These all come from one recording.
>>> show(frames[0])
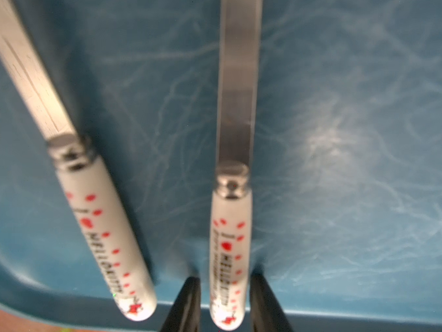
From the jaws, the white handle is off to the left as seen in the photo.
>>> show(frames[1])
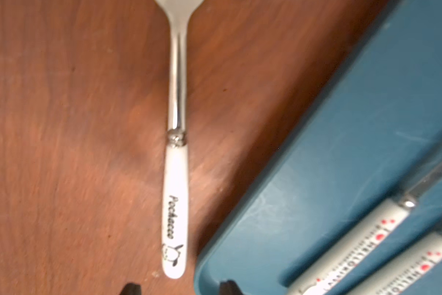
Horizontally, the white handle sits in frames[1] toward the right.
